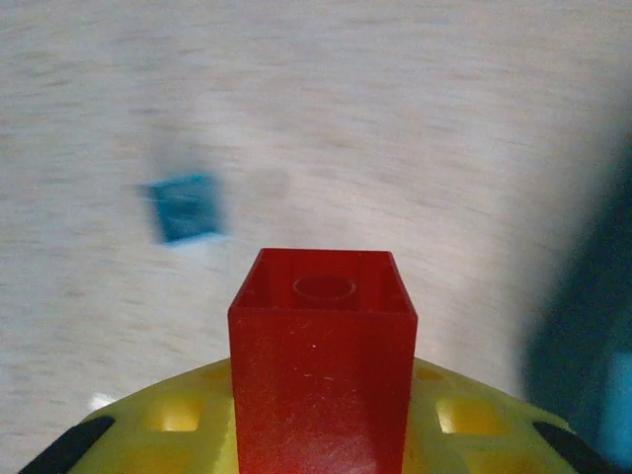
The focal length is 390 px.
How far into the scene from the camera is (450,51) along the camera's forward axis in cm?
21.4

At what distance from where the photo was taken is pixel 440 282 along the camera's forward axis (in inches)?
9.05

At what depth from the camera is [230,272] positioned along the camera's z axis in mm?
212

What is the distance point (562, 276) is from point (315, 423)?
23.2 cm

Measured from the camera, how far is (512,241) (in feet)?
0.765

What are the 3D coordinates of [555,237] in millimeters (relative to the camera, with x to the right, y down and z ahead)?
(149, 1, 237)

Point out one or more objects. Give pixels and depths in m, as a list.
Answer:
- small blue plastic brick (184,207): 0.184 m
- small red plastic studded brick (323,355): 0.063 m

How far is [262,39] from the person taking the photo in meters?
0.200

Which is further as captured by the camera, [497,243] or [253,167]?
[497,243]

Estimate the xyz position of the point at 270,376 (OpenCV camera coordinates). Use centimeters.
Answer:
(-0.8, 2.3, 6.3)

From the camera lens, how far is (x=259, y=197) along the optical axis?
20.9 cm

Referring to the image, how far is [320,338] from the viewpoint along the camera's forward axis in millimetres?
62

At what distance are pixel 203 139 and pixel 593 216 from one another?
0.239 meters

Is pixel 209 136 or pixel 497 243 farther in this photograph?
pixel 497 243

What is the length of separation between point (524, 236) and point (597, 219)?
0.049 m

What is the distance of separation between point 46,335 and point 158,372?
61mm

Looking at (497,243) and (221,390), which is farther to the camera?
(497,243)

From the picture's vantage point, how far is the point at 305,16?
0.660 feet
